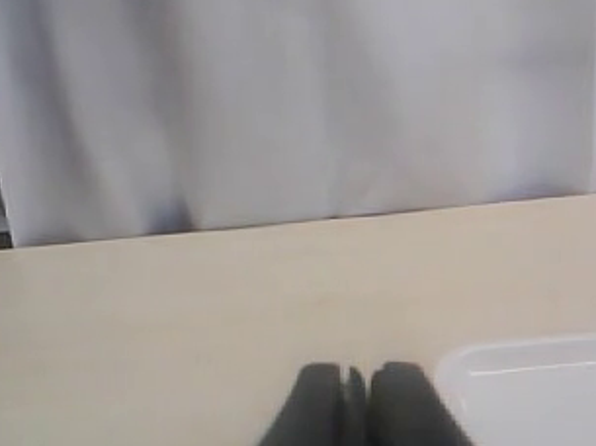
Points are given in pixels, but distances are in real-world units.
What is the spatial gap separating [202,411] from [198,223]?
0.814 feet

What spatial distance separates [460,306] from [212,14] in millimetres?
263

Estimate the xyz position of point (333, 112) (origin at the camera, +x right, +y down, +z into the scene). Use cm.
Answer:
(2.6, -8.1, 70.5)

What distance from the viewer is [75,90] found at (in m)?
0.70

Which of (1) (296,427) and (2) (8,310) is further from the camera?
(2) (8,310)

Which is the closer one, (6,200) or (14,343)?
(14,343)

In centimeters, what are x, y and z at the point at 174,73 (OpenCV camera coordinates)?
(-8.7, -10.6, 69.2)

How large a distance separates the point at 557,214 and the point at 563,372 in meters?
0.21

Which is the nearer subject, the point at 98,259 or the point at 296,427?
the point at 296,427

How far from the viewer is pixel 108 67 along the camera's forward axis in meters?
0.69

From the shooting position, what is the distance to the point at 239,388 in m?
0.55

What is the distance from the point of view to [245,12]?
0.67 metres

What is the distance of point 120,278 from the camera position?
69.7 centimetres

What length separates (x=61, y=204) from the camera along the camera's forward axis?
749 mm

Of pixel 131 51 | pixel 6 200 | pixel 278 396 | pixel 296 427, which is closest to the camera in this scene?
pixel 296 427

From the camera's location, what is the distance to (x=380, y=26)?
2.201 ft

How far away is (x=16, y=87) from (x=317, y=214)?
0.775ft

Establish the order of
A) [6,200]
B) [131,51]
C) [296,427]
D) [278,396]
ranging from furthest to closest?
1. [6,200]
2. [131,51]
3. [278,396]
4. [296,427]

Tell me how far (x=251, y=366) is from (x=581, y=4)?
33.9 cm

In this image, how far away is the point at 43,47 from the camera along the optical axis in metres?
0.69

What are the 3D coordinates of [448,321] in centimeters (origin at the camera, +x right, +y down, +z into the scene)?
(9.2, 6.1, 58.5)

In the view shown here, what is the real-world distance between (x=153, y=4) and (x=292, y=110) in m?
0.12

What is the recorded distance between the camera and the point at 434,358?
1.799 ft
